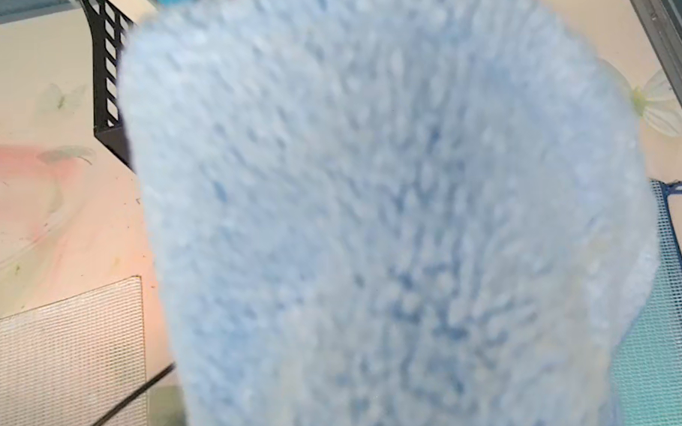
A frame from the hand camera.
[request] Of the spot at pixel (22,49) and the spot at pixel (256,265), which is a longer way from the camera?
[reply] spot at pixel (22,49)
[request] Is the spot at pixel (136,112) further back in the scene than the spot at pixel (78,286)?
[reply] No.
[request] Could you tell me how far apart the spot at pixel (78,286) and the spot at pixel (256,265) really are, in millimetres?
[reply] 475
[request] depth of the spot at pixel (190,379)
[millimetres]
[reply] 69
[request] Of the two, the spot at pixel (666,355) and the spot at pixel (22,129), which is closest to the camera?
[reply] spot at pixel (666,355)
